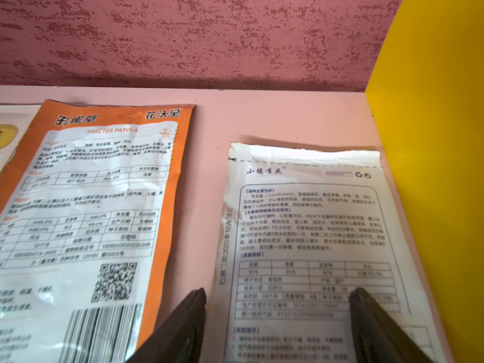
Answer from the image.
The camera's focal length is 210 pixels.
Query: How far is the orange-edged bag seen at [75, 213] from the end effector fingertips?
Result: Close to 12.2 cm.
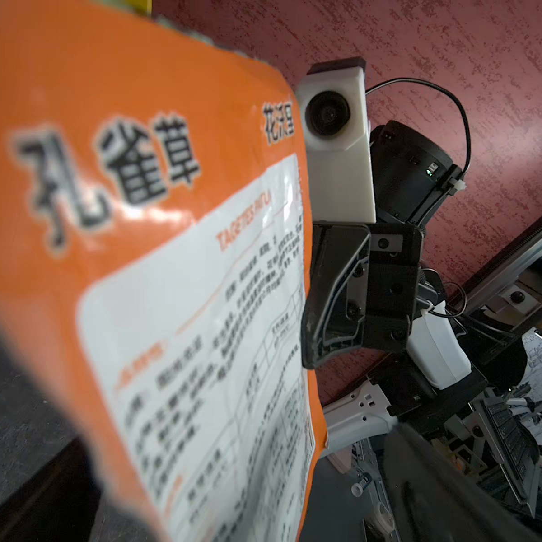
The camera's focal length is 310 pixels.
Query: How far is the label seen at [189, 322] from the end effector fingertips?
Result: Close to 6.6 cm.
